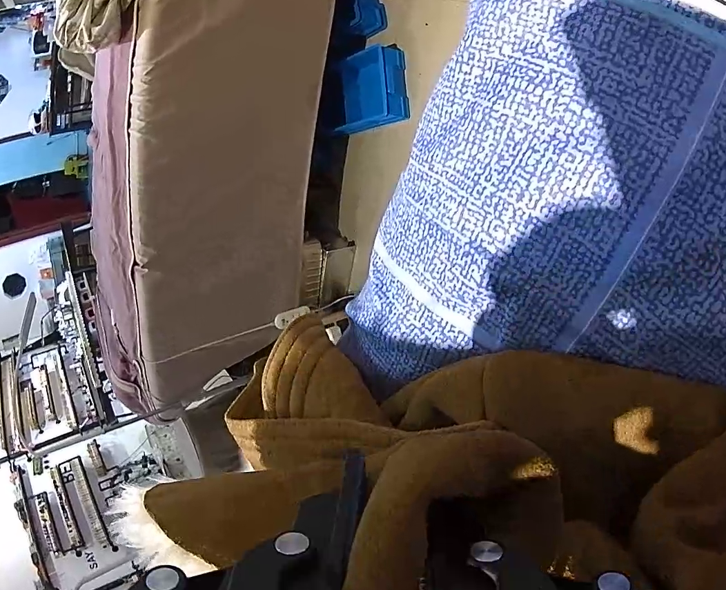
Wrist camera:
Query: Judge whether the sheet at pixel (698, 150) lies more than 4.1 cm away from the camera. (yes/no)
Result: yes
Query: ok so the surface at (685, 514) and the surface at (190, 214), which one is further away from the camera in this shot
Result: surface at (190, 214)
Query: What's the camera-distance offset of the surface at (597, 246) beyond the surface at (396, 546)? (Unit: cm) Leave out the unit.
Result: 3.9
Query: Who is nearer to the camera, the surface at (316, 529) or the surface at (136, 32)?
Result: surface at (316, 529)
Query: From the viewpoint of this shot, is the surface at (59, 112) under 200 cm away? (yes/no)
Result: no
